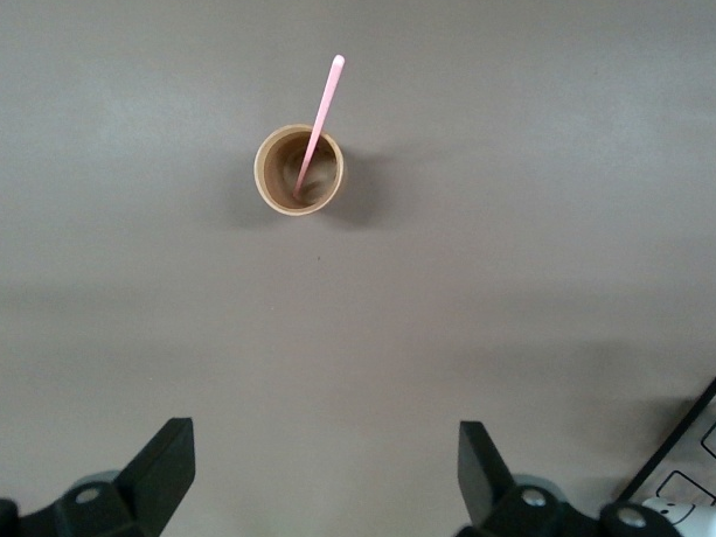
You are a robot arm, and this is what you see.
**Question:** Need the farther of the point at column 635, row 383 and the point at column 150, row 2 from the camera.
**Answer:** point at column 635, row 383

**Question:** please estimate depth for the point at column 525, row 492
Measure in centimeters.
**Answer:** 11

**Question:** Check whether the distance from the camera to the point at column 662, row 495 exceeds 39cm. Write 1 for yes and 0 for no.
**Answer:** 1

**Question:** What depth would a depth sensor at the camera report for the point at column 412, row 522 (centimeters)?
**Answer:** 62

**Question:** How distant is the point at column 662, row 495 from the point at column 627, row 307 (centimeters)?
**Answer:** 26

